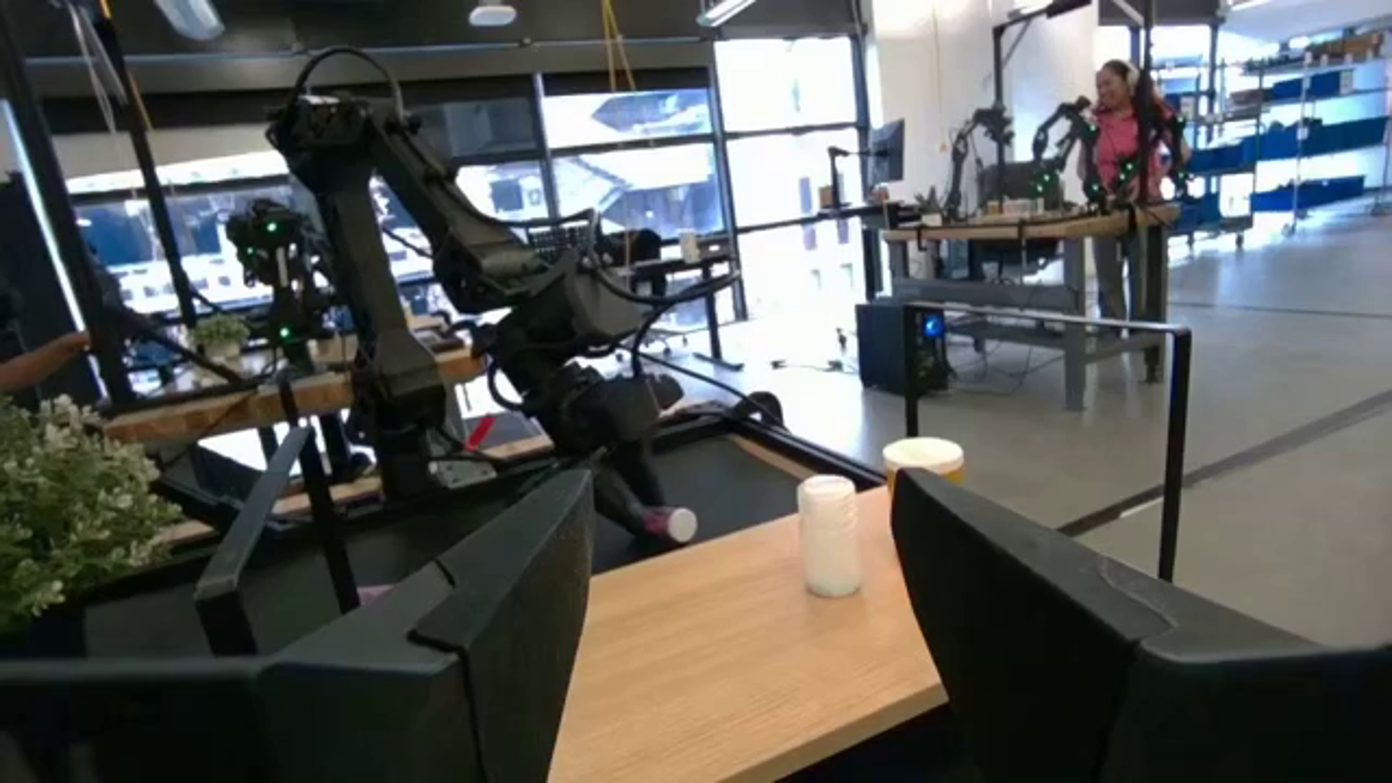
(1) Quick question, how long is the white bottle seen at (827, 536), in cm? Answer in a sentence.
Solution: The physical length of the white bottle seen at (827, 536) comes to roughly 7.3 cm.
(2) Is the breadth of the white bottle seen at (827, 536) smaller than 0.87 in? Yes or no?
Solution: no
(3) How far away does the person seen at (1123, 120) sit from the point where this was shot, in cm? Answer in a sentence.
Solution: Measured from the camera, the person seen at (1123, 120) is 271.9 cm away.
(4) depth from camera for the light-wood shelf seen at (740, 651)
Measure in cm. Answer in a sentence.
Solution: Relative to the camera, the light-wood shelf seen at (740, 651) sits at a depth of 38.5 cm.
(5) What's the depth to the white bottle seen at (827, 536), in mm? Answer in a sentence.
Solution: The depth of the white bottle seen at (827, 536) is 423 mm.
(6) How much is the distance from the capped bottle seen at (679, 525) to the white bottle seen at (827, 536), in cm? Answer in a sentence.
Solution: In the real scene, the capped bottle seen at (679, 525) and the white bottle seen at (827, 536) are separated by 22.6 cm, point to point.
